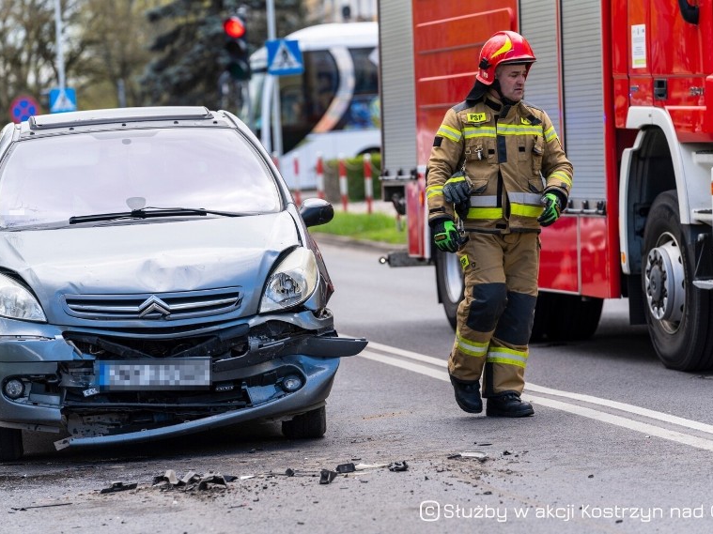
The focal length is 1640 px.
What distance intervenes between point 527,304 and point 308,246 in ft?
4.00

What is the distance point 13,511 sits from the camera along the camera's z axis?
5.94 metres

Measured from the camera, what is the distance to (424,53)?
12459mm

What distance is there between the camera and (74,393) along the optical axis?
6.77m

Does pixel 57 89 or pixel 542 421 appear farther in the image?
pixel 57 89

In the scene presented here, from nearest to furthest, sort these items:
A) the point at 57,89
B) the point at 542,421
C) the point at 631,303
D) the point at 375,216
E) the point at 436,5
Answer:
1. the point at 542,421
2. the point at 631,303
3. the point at 436,5
4. the point at 375,216
5. the point at 57,89

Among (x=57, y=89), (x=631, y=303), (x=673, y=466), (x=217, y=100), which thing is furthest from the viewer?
(x=217, y=100)

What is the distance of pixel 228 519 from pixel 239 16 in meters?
17.6

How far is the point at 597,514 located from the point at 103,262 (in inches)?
101

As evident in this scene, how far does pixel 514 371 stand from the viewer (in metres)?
7.85

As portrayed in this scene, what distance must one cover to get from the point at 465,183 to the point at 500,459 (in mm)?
1703

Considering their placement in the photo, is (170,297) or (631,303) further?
(631,303)

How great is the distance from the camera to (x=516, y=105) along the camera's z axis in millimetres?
7844

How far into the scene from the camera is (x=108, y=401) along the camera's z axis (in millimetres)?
6779

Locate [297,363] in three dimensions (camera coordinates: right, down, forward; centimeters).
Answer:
(-25, 41, 697)

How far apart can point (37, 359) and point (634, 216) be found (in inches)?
168

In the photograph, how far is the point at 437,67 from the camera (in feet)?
40.0

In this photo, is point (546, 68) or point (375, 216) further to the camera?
point (375, 216)

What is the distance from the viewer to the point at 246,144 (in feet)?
27.0

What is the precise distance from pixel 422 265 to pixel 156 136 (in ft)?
17.3

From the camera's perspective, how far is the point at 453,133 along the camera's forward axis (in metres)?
7.83

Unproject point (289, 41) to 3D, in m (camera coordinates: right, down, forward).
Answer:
(-0.99, -3.36, 24.36)

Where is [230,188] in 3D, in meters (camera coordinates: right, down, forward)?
(-0.60, -0.38, 7.85)
